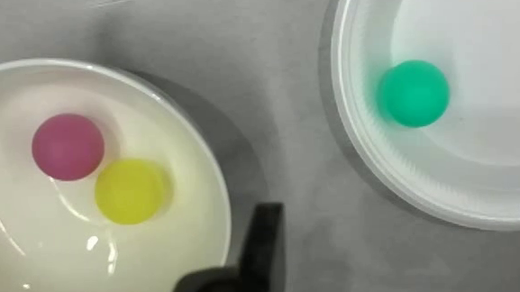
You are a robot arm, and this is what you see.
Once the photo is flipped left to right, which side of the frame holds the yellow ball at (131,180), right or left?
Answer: Right
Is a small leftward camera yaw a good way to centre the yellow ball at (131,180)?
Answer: Yes
